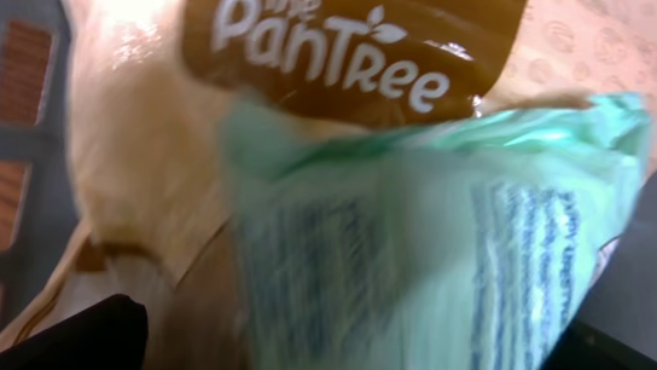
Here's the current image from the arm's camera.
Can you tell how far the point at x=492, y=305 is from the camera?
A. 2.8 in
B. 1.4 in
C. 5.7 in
A. 2.8 in
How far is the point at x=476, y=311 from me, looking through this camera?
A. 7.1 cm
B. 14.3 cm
A. 7.1 cm
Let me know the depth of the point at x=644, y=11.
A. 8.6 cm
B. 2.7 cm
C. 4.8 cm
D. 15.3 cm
A. 8.6 cm
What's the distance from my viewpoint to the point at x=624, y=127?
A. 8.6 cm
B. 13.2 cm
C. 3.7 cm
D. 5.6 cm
A. 8.6 cm
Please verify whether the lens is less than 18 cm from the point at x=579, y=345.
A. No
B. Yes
B. Yes
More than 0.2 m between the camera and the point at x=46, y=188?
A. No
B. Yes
A. No
